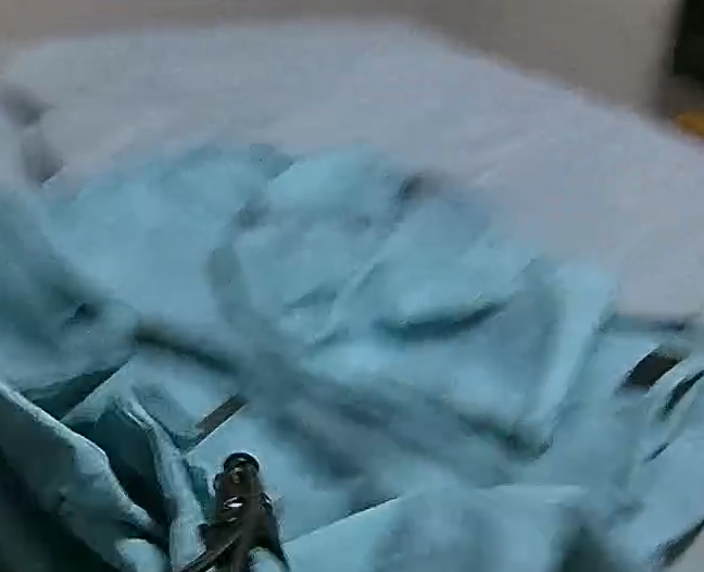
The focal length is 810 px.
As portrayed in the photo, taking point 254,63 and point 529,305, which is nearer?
point 529,305

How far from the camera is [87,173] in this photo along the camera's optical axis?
0.748 metres

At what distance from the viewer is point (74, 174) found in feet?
2.439

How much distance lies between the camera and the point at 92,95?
3.109ft

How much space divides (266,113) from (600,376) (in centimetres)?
56.1

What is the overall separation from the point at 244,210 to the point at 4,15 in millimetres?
1895

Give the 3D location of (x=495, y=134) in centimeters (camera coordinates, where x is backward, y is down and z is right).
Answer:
(-105.4, -20.3, 19.2)

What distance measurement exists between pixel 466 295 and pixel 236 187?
0.255 meters

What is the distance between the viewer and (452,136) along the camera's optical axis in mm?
1005

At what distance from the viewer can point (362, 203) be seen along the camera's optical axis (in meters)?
0.771

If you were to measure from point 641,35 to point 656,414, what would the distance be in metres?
2.195

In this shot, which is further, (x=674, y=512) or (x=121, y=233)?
(x=121, y=233)

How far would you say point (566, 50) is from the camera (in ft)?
8.543

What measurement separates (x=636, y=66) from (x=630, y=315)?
6.669ft

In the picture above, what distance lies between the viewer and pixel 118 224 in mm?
683

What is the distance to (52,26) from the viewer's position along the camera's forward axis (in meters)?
2.314

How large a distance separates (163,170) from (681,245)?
55.2cm

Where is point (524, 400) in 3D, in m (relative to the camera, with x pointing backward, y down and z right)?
(-0.544, 0.076, 0.119)

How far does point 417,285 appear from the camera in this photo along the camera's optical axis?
659 millimetres

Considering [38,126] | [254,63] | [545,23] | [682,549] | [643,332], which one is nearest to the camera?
[682,549]

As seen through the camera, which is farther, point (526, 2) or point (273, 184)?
point (526, 2)

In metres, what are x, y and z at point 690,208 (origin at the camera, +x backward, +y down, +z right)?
(-0.958, -0.108, 0.426)

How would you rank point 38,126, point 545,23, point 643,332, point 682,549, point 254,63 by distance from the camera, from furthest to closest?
point 545,23, point 254,63, point 38,126, point 643,332, point 682,549
